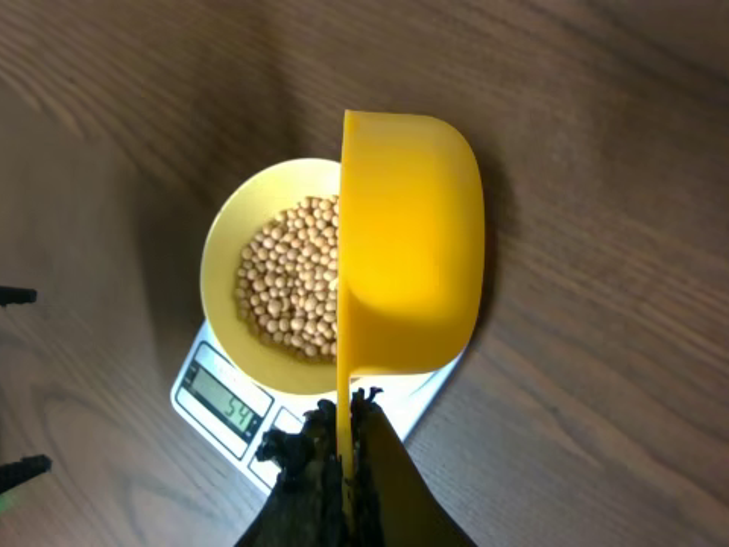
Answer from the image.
the surface at column 501, row 233 depth ... 0.30 metres.
range to the surface at column 439, row 88 ... 0.31 metres.
direct distance the surface at column 501, row 233–the surface at column 596, row 342 ... 0.08 metres.
